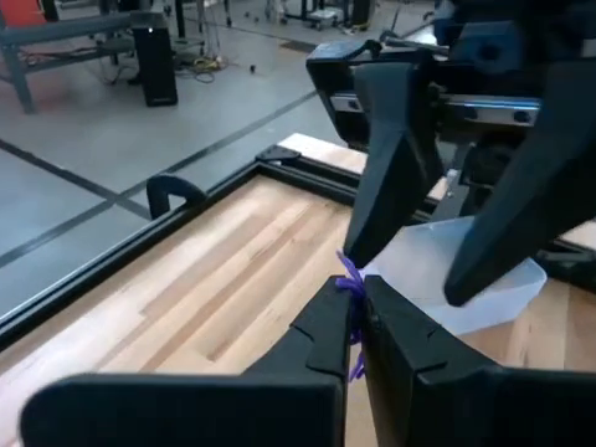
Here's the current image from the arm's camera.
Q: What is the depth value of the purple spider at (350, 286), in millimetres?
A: 96
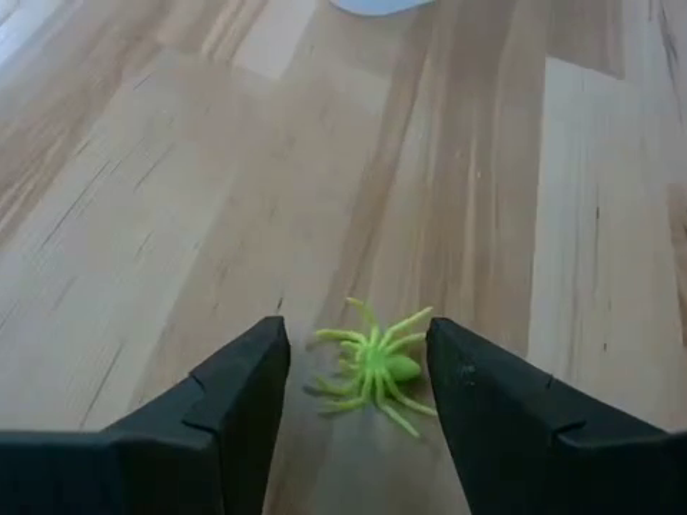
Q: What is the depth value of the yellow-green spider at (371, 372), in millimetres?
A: 111
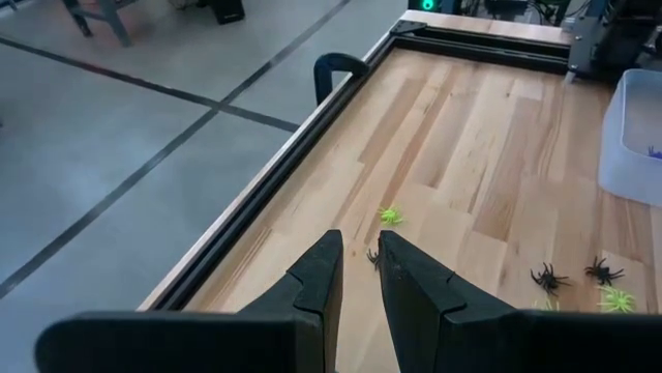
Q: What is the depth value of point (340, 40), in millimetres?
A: 2704
